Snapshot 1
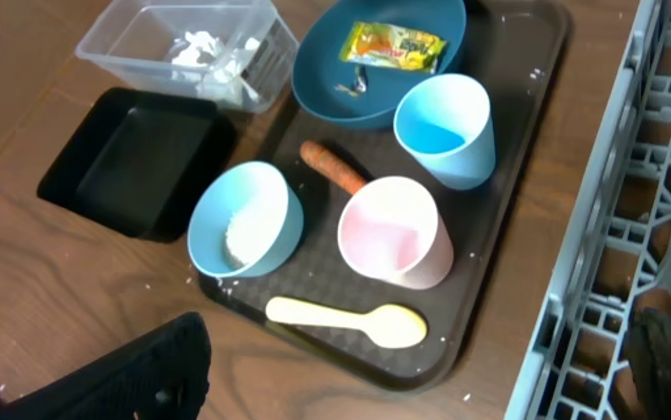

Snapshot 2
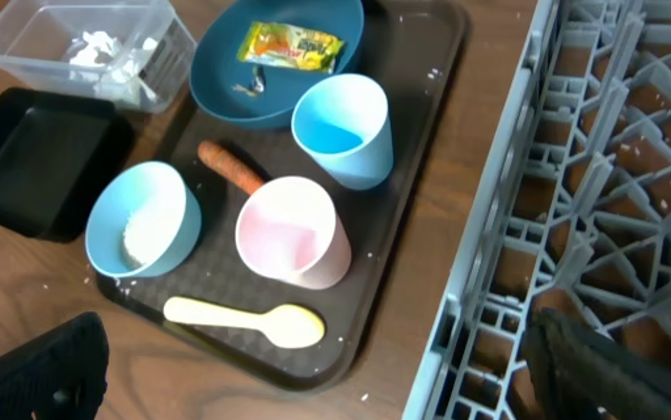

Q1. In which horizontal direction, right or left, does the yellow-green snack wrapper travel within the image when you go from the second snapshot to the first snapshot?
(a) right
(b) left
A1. (a) right

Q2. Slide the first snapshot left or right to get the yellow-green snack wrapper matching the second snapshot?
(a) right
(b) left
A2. (b) left

